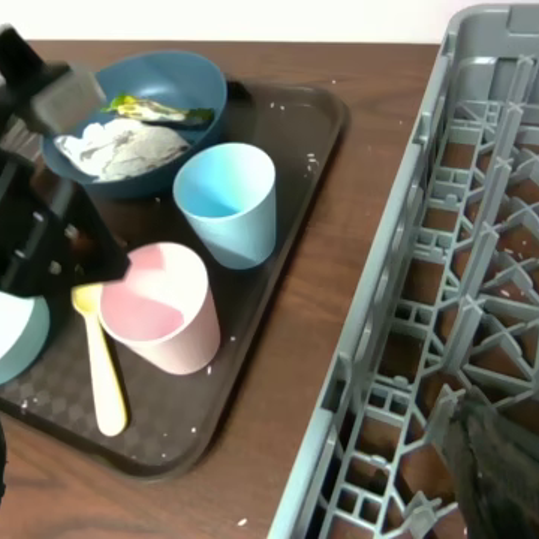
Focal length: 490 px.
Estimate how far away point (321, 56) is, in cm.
55.3
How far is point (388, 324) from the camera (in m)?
0.334
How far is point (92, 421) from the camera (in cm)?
36.8
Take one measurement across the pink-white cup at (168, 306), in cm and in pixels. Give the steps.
Actual size ≈ 7.4 cm
Opposite edges: (138, 352), (200, 259)
Size in pixels = √((200 − 138)² + (352 − 259)²) = 112 px
